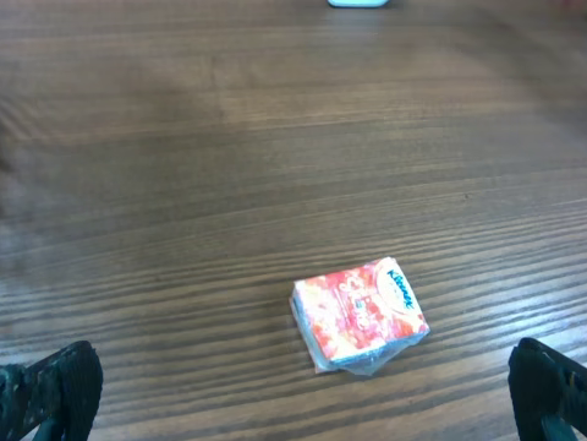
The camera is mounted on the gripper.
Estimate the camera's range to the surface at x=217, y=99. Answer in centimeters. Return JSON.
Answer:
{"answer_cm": 36}
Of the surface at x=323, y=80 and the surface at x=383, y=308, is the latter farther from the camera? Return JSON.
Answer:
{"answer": false}
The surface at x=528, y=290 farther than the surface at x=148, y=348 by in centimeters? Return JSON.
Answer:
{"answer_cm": 6}
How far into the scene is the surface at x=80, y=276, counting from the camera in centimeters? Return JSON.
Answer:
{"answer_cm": 25}
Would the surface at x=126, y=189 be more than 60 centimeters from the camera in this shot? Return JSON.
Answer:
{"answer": false}
